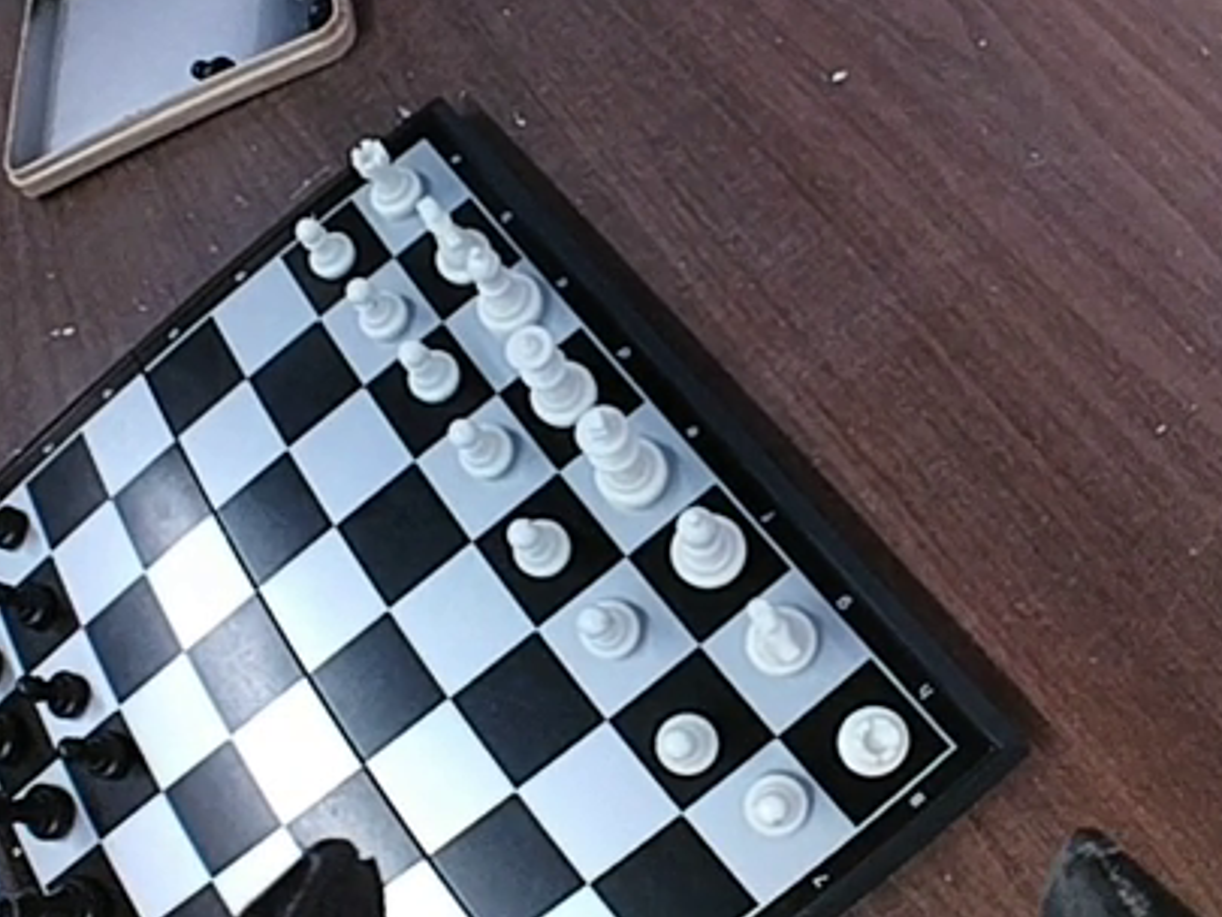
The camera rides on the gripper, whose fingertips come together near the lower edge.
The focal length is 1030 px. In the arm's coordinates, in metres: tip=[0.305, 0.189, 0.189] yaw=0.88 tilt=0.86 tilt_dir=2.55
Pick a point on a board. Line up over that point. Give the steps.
Board: at (303, 619)
Going straight down, the gripper lands at: (782, 837)
Error right in the image ≈ -0.136 m
Error up in the image ≈ 0.059 m
Image right, in the arm's axes = (cos(yaw), sin(yaw)) = (cos(0.88), sin(0.88)) = (0.637, 0.771)
Image up, in the arm's axes = (-sin(yaw), cos(yaw)) = (-0.771, 0.637)
Move = error right × image right + error up × image up = -0.136 × (0.637, 0.771) + 0.059 × (-0.771, 0.637) = (-0.132, -0.067) m
New position = tip + move = (0.305, 0.189) + (-0.132, -0.067) = (0.173, 0.122) m
Length of the move = √((-0.132)² + (-0.067)²) = 0.148 m
Lined up to begin with (within 0.02 m)? 0.148 ≥ 0.02, so no
